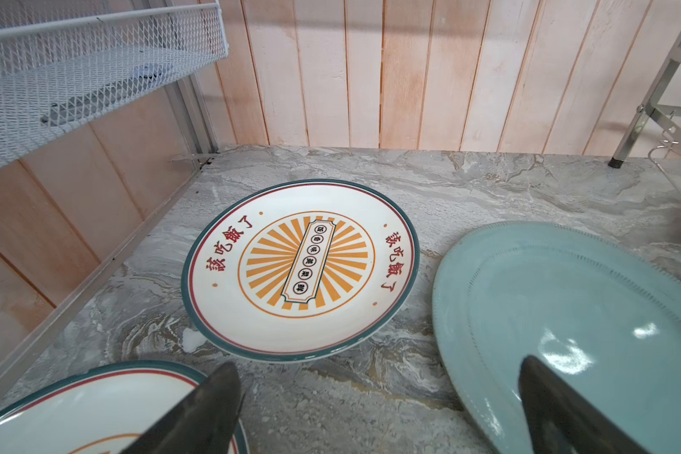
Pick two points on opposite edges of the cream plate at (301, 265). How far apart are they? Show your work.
Real size ≈ 19.1 cm
Edge pixels: (183, 297), (417, 243)
Size in the image = √((417 − 183)² + (297 − 243)²) = 240 px
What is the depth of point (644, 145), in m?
0.47
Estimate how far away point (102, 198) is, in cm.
31.5
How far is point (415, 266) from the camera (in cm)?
23.9
